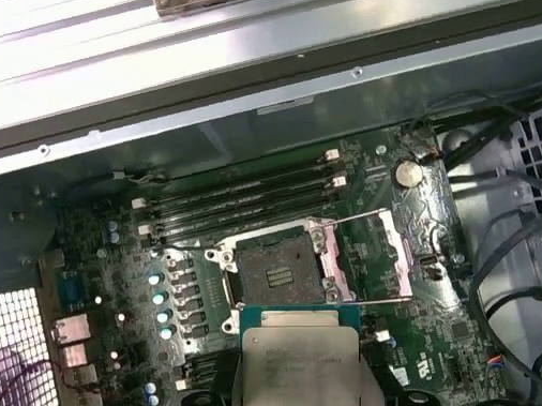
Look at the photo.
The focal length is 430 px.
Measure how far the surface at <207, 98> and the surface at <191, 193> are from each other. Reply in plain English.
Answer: Around 15.5 cm, point to point.
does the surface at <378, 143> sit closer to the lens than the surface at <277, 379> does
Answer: no
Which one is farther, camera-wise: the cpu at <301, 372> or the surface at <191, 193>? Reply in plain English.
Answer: The surface at <191, 193> is the farther one.
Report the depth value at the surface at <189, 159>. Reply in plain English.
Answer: 30.0 cm.
